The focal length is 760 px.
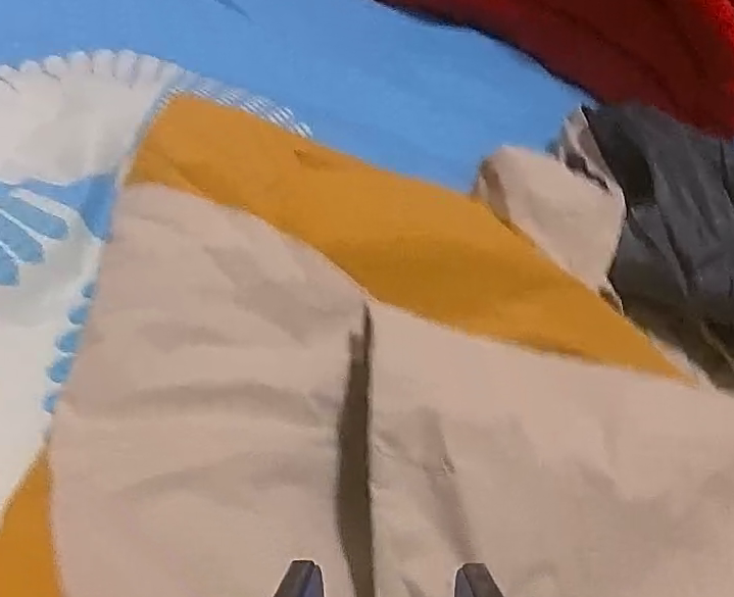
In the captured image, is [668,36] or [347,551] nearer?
[347,551]

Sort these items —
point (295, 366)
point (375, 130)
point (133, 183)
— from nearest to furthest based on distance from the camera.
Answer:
point (295, 366) → point (133, 183) → point (375, 130)

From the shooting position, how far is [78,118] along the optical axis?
373mm

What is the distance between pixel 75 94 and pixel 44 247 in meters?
0.127

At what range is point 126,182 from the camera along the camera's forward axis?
29.8 centimetres

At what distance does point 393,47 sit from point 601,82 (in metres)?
0.217

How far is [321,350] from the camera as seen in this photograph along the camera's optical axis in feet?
0.811

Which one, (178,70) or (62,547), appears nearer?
(62,547)

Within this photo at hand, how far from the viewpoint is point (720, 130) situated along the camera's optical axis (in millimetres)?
676

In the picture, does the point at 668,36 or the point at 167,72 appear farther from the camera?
the point at 668,36

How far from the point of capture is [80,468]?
0.202 metres

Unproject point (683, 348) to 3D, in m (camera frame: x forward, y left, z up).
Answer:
(0.406, -0.180, -0.025)

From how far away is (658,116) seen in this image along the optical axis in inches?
18.39

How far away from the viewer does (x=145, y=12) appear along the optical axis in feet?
1.573

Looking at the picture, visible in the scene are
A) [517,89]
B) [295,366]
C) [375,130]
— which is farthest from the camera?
[517,89]

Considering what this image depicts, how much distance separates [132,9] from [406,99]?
200mm

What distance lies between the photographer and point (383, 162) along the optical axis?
1.469ft

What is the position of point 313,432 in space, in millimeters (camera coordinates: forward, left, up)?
(228, 16, -40)

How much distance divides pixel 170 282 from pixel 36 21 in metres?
0.284

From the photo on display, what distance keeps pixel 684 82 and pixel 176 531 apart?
0.629 metres

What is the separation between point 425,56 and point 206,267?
15.02 inches

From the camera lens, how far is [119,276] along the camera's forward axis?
256 millimetres

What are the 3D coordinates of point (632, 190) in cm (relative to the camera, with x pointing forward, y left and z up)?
(42.6, -15.5, 6.7)
